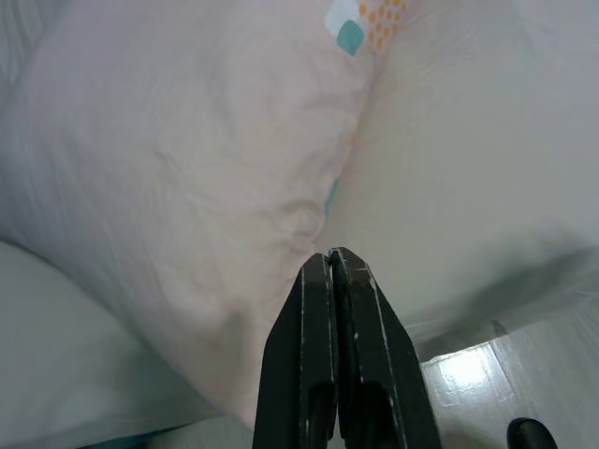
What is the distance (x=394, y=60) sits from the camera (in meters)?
0.373

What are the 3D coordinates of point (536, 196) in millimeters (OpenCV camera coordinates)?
(203, -24, 321)

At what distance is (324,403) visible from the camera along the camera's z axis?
67mm

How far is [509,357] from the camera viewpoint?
2.344 feet

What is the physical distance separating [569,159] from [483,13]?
0.169 meters

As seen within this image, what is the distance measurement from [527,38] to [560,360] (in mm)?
616

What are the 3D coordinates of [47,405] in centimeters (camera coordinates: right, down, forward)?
(-23.2, 16.6, 35.0)

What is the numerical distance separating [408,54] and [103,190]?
0.304m

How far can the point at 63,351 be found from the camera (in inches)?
14.10

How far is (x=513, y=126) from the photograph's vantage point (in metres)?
0.337

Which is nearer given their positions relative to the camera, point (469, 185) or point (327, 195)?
point (327, 195)

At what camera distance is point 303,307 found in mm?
81

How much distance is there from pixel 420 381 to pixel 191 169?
0.206 metres

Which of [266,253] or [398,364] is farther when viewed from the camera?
[266,253]

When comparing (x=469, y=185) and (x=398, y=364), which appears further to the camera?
(x=469, y=185)

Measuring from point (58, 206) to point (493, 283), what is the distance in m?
0.346

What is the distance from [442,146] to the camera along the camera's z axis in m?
0.342

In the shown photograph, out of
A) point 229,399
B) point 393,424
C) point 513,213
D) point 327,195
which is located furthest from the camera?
point 513,213

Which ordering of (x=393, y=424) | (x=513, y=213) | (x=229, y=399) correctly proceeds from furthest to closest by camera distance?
(x=513, y=213)
(x=229, y=399)
(x=393, y=424)

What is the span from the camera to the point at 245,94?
25.1 cm

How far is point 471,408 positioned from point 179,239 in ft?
2.225

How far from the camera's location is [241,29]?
262 mm

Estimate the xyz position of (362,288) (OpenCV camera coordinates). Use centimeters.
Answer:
(1.4, 1.4, 8.4)
